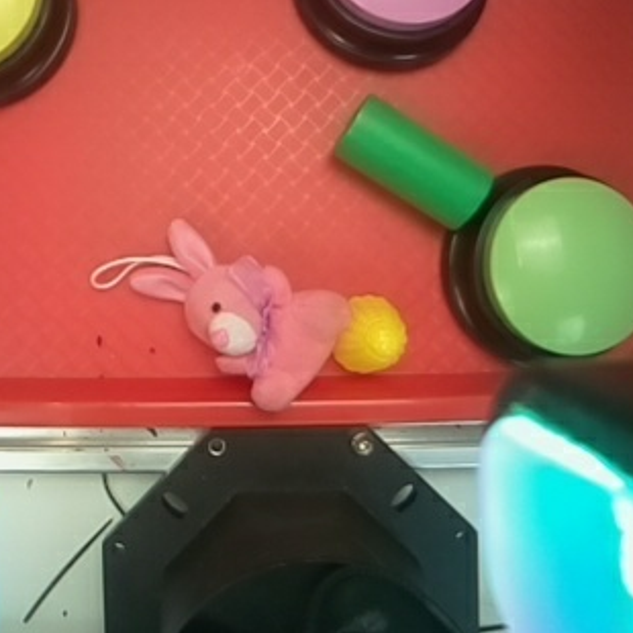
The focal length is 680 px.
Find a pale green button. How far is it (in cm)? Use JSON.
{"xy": [570, 262], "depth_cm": 25.6}
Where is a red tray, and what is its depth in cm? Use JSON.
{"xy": [109, 64], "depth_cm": 30.4}
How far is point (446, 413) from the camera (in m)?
0.282
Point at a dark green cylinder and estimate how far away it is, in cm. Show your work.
Position in the image: (413, 162)
Endpoints: (349, 123), (480, 206)
Size in pixels = sqrt((480 - 349)^2 + (206 - 123)^2) = 155 px
True size ≈ 6.2 cm
Distance = focal length * true size / size in pixels = 680 * 6.2 / 155 = 27.2 cm
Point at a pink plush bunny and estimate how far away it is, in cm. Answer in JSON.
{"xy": [246, 313], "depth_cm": 26.8}
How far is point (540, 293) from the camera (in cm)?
25.7
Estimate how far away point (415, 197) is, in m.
0.274
